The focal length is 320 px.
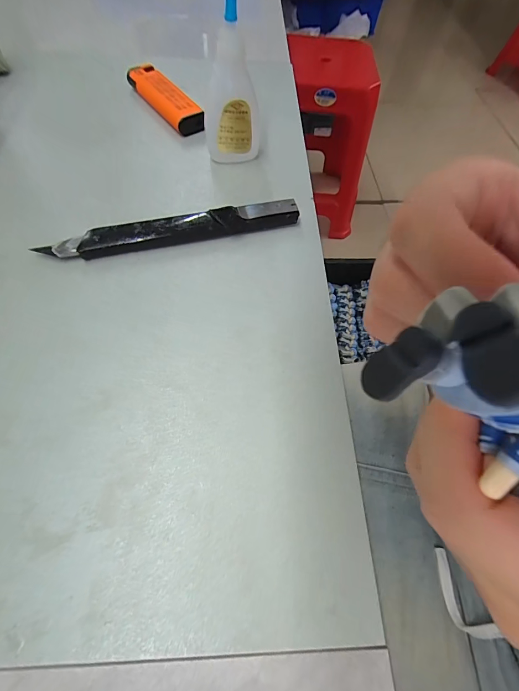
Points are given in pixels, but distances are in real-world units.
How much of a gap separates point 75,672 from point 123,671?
0.015 m

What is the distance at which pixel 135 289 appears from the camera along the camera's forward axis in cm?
16.8

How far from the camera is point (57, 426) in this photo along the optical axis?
0.134 metres

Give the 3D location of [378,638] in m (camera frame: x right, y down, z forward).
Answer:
(0.040, 0.098, 0.108)

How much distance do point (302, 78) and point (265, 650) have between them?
1056mm

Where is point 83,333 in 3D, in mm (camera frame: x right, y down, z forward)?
(-84, -6, 155)

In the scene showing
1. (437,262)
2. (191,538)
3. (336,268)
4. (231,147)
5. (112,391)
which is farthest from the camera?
(336,268)

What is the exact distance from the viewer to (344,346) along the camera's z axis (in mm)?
973

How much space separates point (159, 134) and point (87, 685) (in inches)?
11.51

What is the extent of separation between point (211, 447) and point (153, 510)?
3.1cm

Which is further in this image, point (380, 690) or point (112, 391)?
point (112, 391)

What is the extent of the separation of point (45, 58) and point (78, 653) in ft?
1.333

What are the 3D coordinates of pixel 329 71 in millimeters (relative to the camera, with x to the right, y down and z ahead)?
(186, -728, 861)

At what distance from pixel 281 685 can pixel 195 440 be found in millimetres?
82

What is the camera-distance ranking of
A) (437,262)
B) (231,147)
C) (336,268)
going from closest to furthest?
(437,262), (231,147), (336,268)

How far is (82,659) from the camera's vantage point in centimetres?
10.2

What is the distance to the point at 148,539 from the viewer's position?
0.118 meters

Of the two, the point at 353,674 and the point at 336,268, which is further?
the point at 336,268

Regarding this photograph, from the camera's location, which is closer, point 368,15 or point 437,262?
point 437,262

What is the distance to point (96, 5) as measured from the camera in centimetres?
43.5

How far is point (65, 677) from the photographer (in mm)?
100

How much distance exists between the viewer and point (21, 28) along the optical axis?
16.54 inches

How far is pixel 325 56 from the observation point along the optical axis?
2.987 ft
